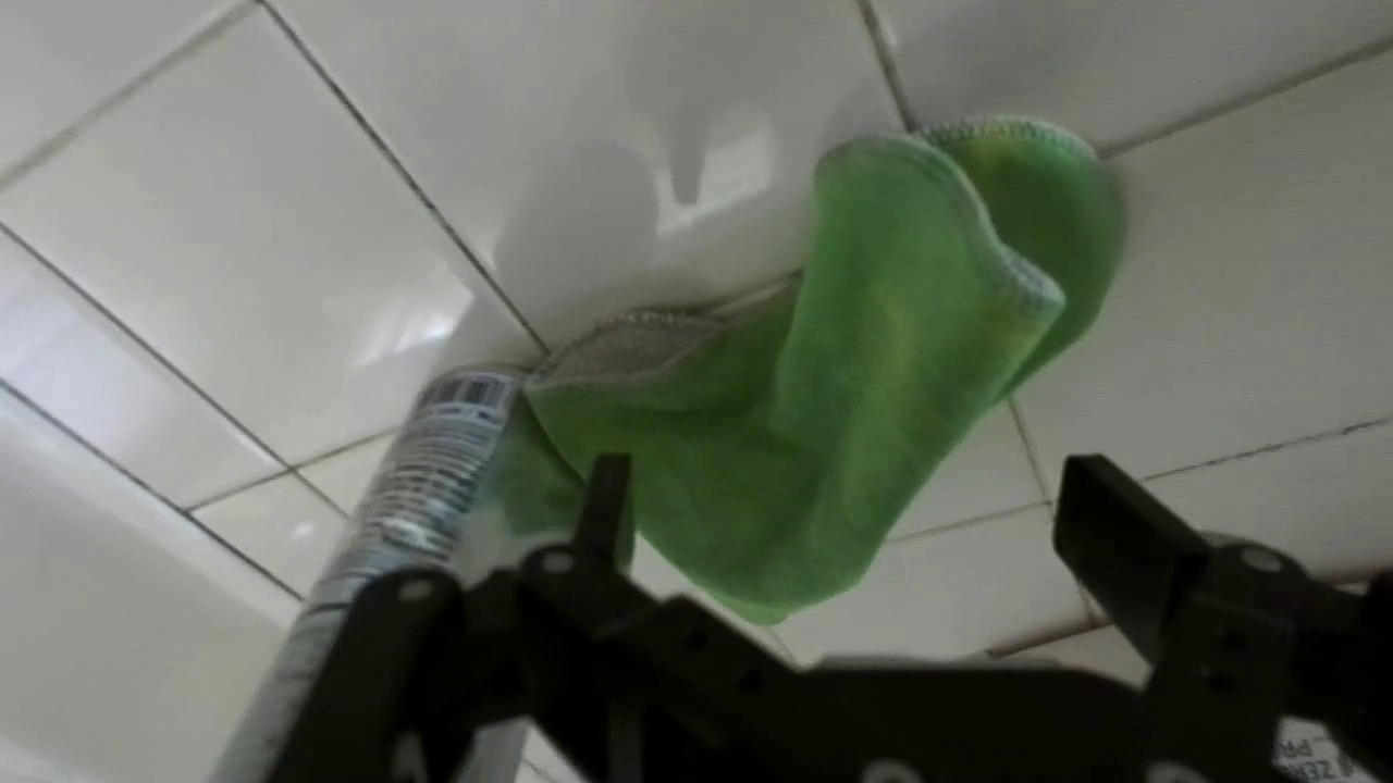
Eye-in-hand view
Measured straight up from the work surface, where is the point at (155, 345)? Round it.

0 centimeters

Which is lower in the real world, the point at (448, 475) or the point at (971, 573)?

the point at (971, 573)

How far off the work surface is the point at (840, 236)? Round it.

3 centimeters

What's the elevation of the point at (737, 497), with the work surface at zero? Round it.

5 centimeters

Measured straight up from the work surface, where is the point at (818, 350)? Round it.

4 centimeters

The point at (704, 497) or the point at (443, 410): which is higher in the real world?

the point at (704, 497)

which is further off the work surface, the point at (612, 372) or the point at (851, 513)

the point at (851, 513)

